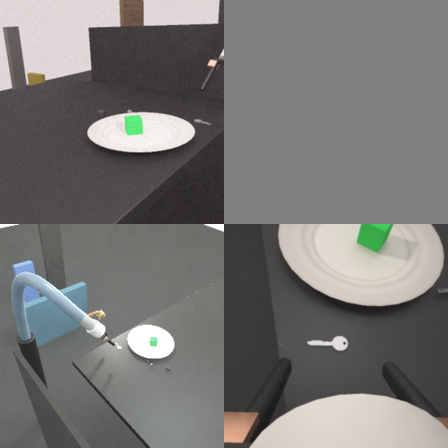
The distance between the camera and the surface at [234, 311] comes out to 1.216 meters.
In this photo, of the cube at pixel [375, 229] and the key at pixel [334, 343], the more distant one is the cube.
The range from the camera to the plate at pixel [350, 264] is 0.284 meters.
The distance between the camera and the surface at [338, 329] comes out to 0.242 meters.
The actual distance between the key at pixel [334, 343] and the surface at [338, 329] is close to 0.021 meters.
